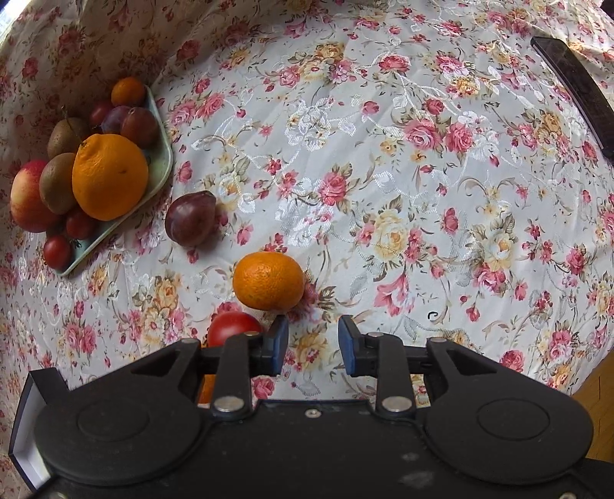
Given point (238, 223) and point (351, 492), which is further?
point (238, 223)

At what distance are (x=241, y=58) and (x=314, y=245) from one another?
196 millimetres

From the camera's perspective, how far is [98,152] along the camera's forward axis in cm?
15.1

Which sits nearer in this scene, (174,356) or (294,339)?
(174,356)

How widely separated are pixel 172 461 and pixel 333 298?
0.501ft

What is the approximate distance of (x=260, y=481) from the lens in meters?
0.036

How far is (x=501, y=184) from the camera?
0.594ft

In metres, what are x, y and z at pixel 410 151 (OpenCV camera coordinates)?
(0.069, -0.074, 0.192)

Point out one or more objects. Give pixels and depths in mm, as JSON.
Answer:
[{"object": "small orange mandarin", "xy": [269, 280], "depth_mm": 154}]

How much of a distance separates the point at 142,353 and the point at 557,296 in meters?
0.337

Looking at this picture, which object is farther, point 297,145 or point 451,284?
point 297,145

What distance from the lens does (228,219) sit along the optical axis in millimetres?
199

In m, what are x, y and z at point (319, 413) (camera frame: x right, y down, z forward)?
(0.001, 0.035, 0.055)

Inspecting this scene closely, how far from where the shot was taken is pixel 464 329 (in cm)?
17.2

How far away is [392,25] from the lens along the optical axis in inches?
8.43

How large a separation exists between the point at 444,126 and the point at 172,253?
0.231 metres

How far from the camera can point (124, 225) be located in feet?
0.690

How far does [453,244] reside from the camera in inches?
7.10
